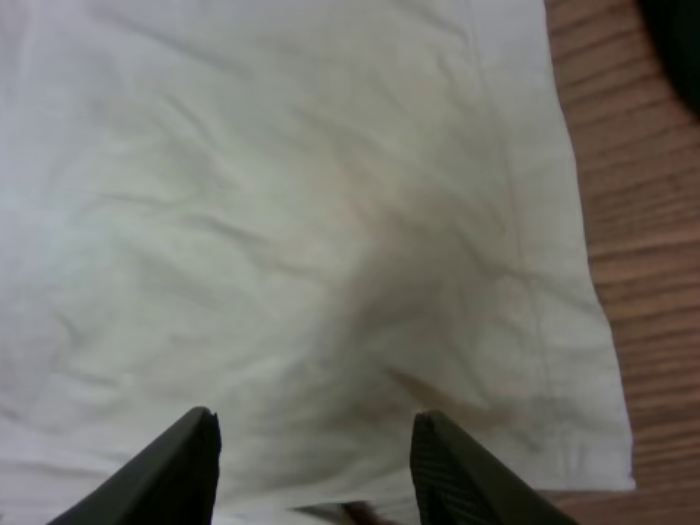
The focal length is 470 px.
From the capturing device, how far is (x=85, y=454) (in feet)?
0.758

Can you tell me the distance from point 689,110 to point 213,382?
0.772 feet

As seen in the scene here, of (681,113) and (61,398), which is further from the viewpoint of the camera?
(61,398)

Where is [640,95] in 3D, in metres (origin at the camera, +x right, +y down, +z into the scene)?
(0.118, -0.068, 0.200)

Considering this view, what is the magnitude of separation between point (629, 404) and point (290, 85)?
20.1cm

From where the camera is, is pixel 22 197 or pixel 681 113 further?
pixel 22 197

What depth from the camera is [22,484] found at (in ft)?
0.771

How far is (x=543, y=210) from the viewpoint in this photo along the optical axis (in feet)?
0.676

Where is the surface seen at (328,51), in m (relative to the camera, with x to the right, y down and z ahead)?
(-0.010, -0.093, 0.209)

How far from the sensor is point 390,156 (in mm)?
210

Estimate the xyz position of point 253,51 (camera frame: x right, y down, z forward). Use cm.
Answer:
(-4.4, -9.6, 21.1)

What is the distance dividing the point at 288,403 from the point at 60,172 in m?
0.159

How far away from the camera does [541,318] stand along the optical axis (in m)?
0.209

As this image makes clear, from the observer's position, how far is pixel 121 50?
21.6cm

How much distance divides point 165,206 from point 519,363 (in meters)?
0.176

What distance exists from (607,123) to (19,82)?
0.894 ft

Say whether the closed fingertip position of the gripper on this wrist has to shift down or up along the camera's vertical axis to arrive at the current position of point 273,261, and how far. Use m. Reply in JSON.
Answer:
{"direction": "up", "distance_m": 0.035}

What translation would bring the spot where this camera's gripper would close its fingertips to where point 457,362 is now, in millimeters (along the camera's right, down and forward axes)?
(54, 10, 119)

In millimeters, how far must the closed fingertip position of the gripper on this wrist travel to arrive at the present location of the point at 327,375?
125

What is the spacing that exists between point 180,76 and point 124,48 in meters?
0.031

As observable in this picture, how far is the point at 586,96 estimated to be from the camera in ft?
0.662

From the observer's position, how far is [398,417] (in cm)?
21.7

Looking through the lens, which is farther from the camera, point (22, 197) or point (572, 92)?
point (22, 197)

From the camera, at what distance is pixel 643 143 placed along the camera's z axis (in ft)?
0.661

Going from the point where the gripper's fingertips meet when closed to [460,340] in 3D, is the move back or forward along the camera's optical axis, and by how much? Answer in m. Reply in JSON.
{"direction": "forward", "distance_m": 0.118}
